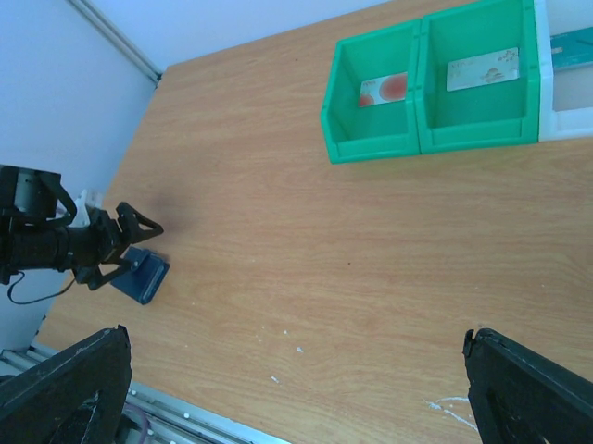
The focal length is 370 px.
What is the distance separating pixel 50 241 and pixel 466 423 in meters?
0.499

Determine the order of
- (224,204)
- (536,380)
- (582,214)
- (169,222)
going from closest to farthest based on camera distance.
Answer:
(536,380)
(582,214)
(224,204)
(169,222)

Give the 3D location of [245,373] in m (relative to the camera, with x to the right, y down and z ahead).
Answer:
(-0.061, 0.192, 0.452)

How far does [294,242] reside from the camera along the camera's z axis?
0.503 meters

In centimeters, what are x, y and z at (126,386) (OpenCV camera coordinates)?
(-4.3, 4.3, 9.3)

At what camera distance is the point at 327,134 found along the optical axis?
1.562ft

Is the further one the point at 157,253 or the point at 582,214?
the point at 157,253

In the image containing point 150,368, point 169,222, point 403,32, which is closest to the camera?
point 403,32

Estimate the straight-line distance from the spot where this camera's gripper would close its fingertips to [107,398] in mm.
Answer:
46

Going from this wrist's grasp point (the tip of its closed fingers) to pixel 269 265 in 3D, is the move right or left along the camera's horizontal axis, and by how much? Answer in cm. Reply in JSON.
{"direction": "left", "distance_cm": 3.5}

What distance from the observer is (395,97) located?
52.3cm

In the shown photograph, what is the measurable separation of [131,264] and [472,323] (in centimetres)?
51.5

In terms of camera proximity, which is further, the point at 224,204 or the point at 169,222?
the point at 169,222

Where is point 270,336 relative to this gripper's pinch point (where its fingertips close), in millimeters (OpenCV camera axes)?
(-31, 113, 363)

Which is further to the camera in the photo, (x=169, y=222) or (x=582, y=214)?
(x=169, y=222)

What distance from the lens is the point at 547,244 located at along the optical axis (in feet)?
1.178

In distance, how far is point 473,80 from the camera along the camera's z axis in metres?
0.474

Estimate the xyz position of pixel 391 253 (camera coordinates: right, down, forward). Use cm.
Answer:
(11.5, 4.1, 43.0)

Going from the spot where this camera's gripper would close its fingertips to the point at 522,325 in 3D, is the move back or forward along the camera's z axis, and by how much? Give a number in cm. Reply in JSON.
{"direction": "forward", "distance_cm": 24.4}

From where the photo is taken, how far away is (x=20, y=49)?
724mm

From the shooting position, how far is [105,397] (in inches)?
3.30

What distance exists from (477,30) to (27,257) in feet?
2.037

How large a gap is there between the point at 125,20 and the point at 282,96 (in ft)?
1.598

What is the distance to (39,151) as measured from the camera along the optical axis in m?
0.755

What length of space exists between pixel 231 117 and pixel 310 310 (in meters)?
0.426

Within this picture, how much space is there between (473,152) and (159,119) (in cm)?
67.0

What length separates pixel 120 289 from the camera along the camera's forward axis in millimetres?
603
